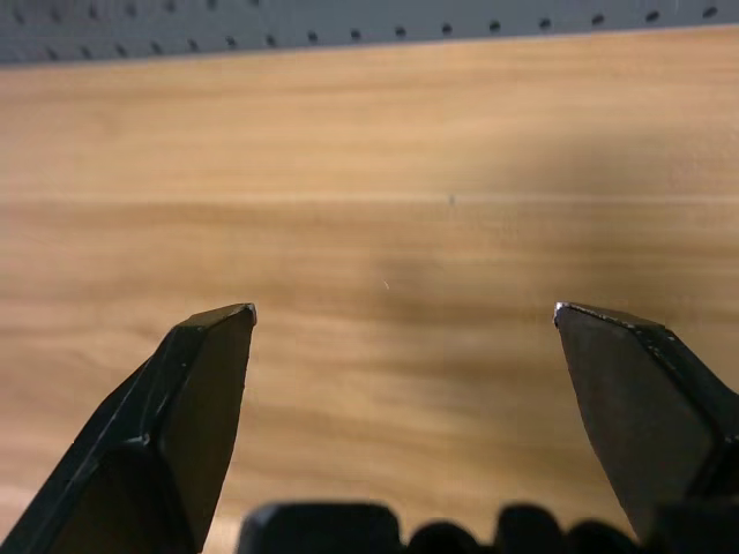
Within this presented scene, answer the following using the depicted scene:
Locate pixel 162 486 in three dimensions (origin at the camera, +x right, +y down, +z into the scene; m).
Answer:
(-0.029, 0.029, 0.063)

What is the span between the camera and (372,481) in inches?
6.58

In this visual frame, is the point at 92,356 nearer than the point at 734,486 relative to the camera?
No

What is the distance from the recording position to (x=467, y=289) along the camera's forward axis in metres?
0.187

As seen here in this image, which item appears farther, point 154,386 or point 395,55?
point 395,55

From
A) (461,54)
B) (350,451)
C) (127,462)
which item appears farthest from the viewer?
(461,54)

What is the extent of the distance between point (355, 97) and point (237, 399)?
0.190 metres

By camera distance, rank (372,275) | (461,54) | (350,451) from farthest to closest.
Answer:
(461,54) > (372,275) > (350,451)

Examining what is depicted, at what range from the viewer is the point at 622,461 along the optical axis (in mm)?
78

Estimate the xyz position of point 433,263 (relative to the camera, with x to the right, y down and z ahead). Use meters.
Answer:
(0.028, -0.007, 0.195)

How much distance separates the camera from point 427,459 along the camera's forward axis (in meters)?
0.166

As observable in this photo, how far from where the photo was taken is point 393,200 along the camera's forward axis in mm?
211

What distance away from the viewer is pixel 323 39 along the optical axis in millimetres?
234

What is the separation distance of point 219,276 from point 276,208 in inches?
1.64

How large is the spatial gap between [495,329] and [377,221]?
7.1cm

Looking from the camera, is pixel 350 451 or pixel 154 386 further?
pixel 350 451

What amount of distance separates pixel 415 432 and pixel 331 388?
3.7cm

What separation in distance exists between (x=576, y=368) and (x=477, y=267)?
0.097 m

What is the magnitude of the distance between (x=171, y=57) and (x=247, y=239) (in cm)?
12.4

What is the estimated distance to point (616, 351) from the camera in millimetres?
81

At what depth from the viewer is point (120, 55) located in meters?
0.258

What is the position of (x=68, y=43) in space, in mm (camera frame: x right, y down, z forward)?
(-169, -135, 254)

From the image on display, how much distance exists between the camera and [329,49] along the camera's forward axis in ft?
0.812
